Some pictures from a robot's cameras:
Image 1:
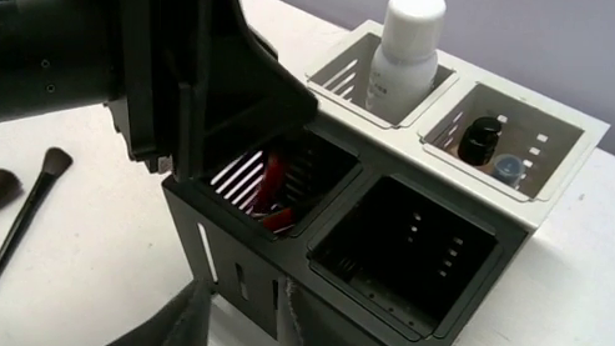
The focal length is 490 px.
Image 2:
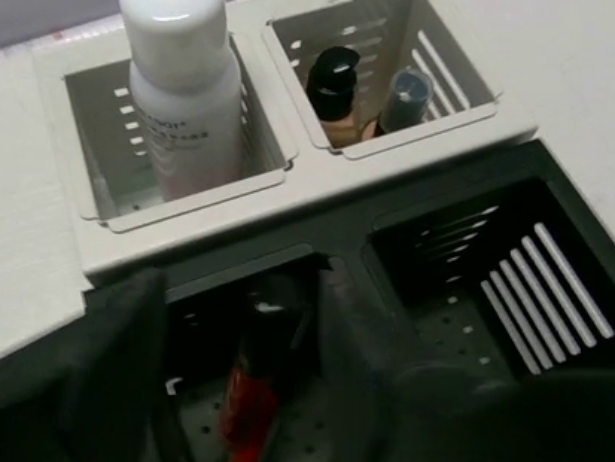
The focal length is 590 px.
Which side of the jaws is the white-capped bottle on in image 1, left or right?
right
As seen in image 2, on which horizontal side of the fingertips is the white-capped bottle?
left
